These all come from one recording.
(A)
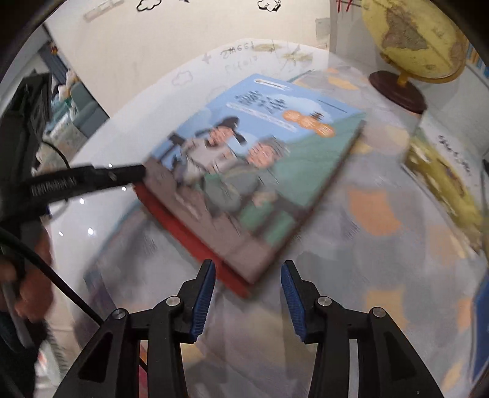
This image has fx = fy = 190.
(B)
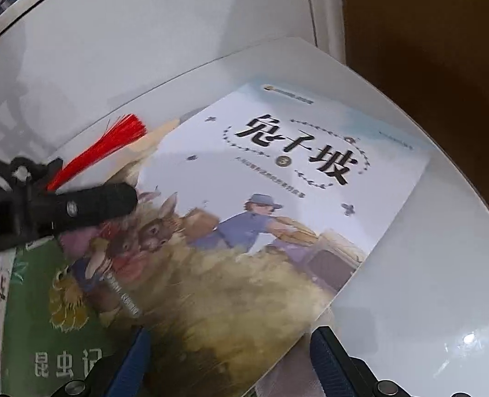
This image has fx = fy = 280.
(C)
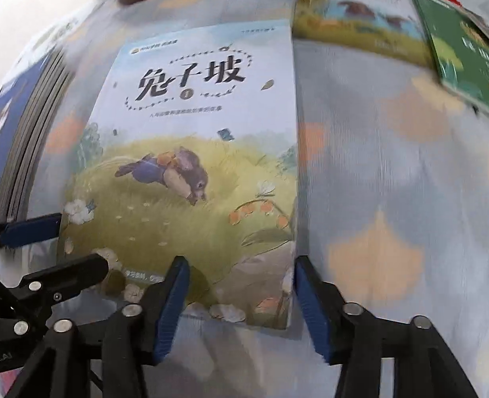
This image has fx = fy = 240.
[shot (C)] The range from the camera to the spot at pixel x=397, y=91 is 139 mm.
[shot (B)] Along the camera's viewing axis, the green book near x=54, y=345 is 129 mm out.
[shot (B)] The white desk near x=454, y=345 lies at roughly 100 mm from the camera.
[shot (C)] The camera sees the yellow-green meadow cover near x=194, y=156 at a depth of 143 mm.
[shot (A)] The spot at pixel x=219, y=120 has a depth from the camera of 176 mm.
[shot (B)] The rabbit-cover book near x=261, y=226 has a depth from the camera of 151 mm.
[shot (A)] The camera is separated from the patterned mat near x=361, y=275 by 122 mm.
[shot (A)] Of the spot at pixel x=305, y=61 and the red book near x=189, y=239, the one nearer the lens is the red book near x=189, y=239.
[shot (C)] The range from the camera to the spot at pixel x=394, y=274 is 110 mm.
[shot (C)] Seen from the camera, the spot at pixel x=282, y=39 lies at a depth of 162 mm.
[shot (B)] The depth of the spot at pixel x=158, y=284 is 133 mm.
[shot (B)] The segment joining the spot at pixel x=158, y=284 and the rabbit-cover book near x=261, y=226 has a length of 62 mm.
